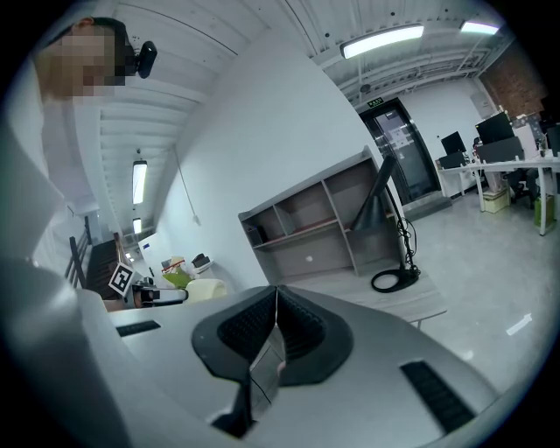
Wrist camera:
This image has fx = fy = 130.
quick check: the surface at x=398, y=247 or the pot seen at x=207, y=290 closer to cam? the pot seen at x=207, y=290
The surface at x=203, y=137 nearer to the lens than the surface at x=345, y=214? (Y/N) N
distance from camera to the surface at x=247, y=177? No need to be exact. 40 in
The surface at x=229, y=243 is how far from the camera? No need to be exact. 53 in
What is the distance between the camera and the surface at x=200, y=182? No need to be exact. 54 in
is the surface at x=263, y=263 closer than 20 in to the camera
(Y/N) N
